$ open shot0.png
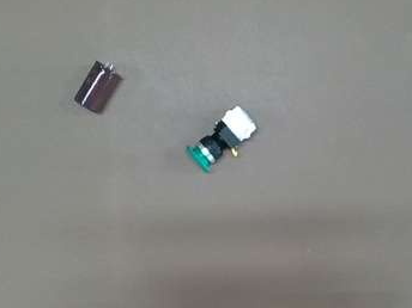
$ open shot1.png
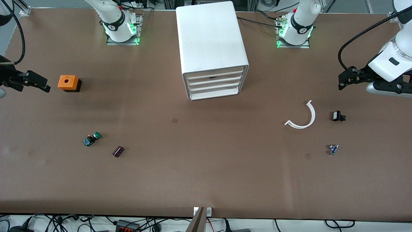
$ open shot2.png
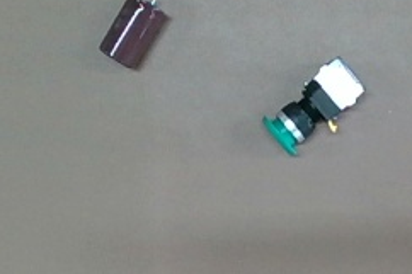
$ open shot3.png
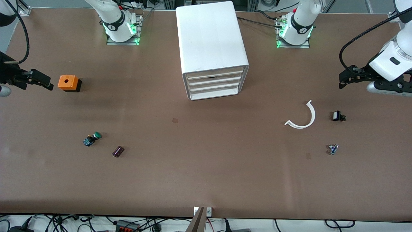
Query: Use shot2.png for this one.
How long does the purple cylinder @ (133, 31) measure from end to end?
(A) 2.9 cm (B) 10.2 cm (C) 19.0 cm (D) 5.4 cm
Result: (D) 5.4 cm
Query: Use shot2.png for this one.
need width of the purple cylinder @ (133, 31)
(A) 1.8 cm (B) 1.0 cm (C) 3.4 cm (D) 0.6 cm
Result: (C) 3.4 cm
